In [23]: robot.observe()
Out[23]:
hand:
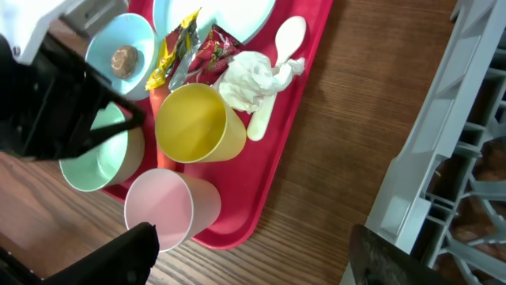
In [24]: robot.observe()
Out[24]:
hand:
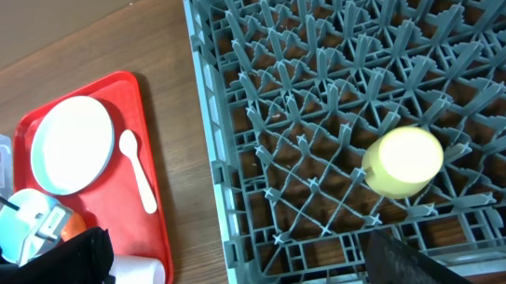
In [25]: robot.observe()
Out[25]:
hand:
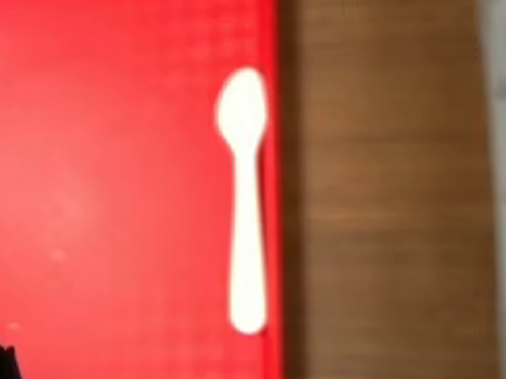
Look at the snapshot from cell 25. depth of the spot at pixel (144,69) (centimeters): 44.7
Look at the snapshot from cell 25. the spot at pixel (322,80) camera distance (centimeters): 41.1
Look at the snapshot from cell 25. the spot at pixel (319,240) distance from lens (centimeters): 39.8
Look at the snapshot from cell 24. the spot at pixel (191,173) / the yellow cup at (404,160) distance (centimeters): 30.4
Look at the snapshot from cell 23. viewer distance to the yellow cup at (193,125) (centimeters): 28.7
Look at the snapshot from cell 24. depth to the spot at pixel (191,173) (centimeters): 48.0
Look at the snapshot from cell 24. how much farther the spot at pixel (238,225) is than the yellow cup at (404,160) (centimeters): 6.6
